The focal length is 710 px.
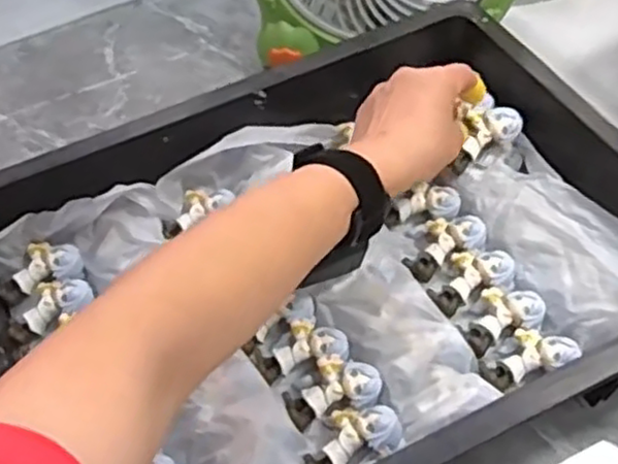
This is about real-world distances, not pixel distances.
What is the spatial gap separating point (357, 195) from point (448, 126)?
9.3 centimetres

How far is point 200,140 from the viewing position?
1.721 ft

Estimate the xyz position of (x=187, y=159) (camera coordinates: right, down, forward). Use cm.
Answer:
(-9.2, -5.4, 52.6)

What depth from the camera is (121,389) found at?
29.1cm

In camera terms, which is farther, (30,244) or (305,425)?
(30,244)

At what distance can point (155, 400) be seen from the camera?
31.4cm

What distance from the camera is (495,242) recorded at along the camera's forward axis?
519 mm

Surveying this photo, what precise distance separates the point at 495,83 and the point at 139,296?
36.1 cm

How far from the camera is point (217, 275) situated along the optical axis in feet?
1.106

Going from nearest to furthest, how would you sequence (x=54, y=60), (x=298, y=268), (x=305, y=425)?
(x=298, y=268), (x=305, y=425), (x=54, y=60)

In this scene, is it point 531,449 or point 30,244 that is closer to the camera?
point 531,449

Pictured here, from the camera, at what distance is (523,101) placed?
544 mm

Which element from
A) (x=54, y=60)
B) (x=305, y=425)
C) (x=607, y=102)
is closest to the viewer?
(x=305, y=425)

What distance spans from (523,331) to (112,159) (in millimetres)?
308

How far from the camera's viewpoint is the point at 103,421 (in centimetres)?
28.5

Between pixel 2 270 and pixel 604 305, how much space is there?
43.0 centimetres

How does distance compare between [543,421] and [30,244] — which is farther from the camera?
[30,244]

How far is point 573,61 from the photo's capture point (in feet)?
2.209

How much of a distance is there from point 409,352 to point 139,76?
401mm

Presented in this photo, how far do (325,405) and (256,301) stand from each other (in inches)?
4.56

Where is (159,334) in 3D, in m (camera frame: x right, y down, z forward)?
(-0.066, 0.045, 0.306)

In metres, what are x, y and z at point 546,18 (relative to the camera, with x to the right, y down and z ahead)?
(0.226, -0.205, 0.702)

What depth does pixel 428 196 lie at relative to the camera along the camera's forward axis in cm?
54.4
